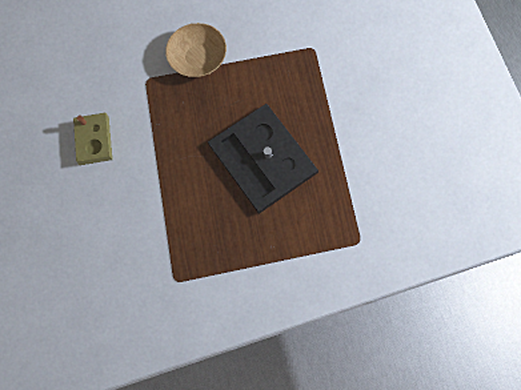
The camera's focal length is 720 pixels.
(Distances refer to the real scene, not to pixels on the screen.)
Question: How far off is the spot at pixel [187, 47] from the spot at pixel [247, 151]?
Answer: 20.7cm

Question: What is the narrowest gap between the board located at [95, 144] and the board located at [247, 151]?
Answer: 14.6cm

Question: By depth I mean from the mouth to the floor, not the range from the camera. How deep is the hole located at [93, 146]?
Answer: 1.0cm

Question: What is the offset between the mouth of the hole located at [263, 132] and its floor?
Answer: 0.5cm

